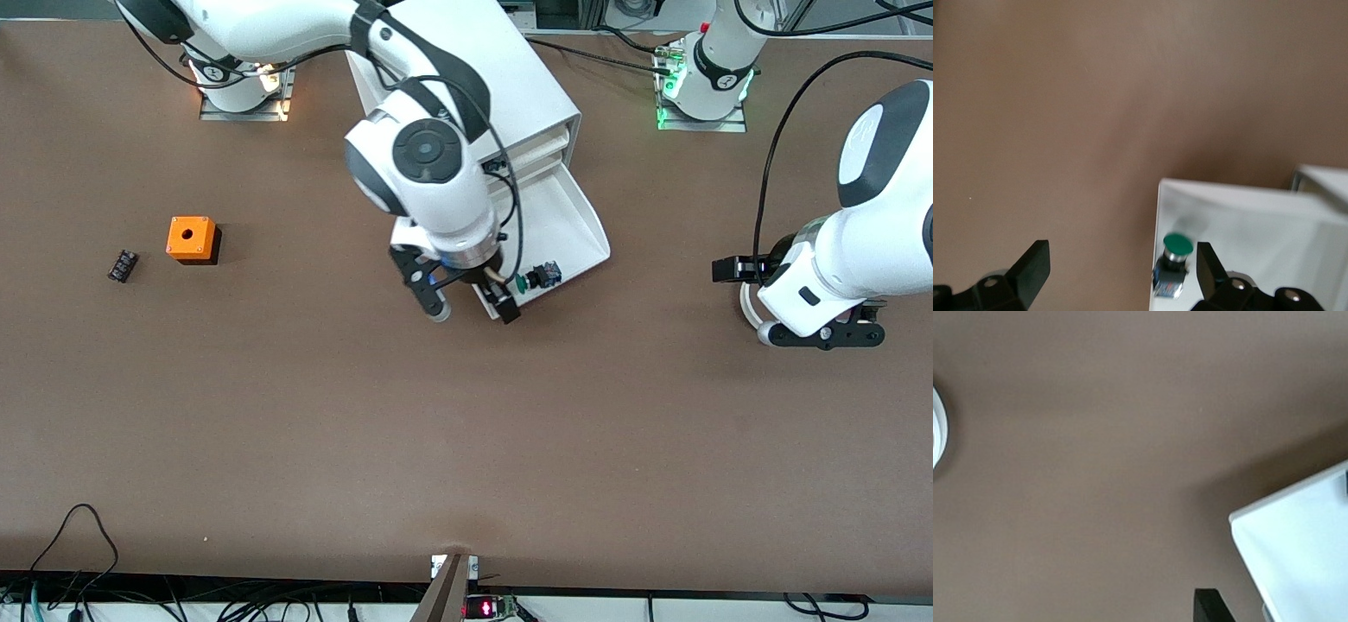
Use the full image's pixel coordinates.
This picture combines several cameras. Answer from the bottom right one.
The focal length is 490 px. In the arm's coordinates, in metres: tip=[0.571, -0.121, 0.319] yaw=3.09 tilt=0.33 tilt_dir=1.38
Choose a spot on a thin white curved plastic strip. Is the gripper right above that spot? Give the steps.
Thin white curved plastic strip: at (939, 425)
Spot straight below the gripper: (1088, 347)
Gap right in the picture ~ -0.147 m
Gap up in the picture ~ -0.073 m
Picture right, in the arm's axes = (cos(yaw), sin(yaw)) = (cos(3.09), sin(3.09)) = (-0.999, 0.052)
Picture up, in the arm's axes = (-sin(yaw), cos(yaw)) = (-0.052, -0.999)
Move = gap right * picture right + gap up * picture up = -0.147 * (-0.999, 0.052) + (-0.073) * (-0.052, -0.999) = (0.151, 0.065) m
Goal = tip + move = (0.571, -0.121) + (0.151, 0.065) = (0.722, -0.056) m
Length of the move = sqrt(0.151**2 + 0.065**2) = 0.164 m
Lined up (within 0.02 m)? 0.164 >= 0.02, so no
